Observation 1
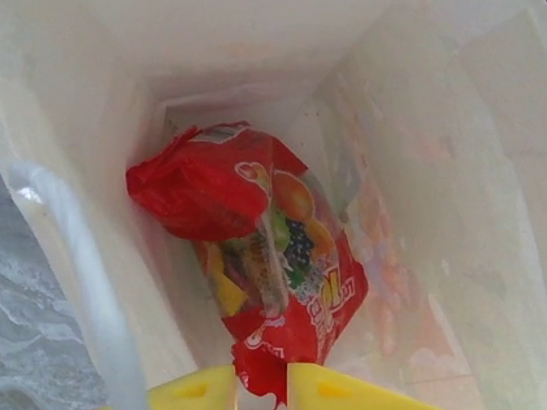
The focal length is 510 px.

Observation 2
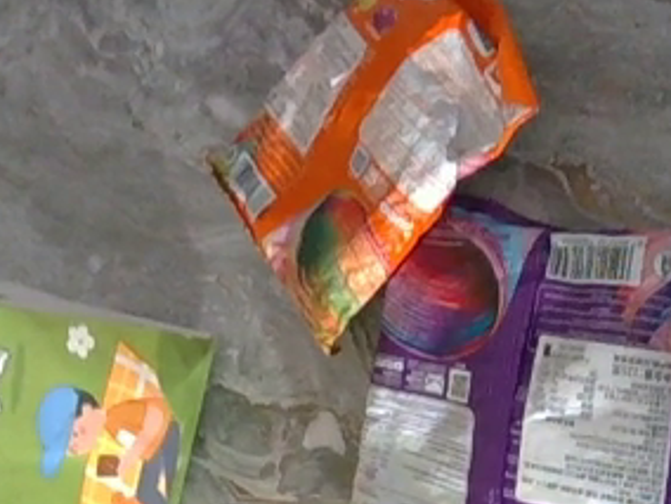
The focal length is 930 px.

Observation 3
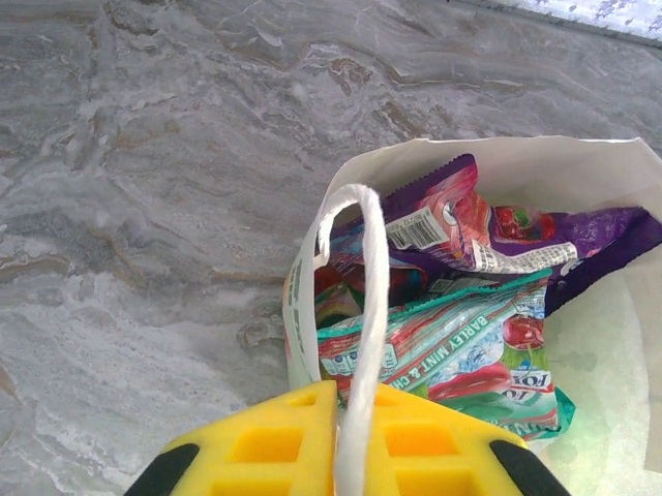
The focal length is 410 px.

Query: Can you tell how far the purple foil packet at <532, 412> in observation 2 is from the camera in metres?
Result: 0.331m
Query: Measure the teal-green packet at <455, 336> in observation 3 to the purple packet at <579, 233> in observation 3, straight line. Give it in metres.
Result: 0.084m
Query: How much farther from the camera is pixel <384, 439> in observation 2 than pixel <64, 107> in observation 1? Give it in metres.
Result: 0.209m
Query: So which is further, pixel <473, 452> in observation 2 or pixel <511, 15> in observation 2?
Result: pixel <511, 15> in observation 2
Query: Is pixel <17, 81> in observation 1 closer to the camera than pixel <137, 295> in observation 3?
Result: yes
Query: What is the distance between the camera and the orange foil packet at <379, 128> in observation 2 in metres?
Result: 0.379m
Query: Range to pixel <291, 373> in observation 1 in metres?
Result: 0.085m
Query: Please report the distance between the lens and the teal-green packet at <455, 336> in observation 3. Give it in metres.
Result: 0.206m
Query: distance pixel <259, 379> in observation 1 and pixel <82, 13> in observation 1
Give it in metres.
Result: 0.201m
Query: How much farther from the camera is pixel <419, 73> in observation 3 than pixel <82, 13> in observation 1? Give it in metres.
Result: 0.345m
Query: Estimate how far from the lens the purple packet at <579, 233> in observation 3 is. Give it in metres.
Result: 0.207m
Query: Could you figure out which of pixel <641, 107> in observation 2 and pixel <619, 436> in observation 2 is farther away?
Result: pixel <641, 107> in observation 2
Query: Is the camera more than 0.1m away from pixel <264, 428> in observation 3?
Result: no
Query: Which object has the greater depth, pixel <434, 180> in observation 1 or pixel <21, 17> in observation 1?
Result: pixel <434, 180> in observation 1
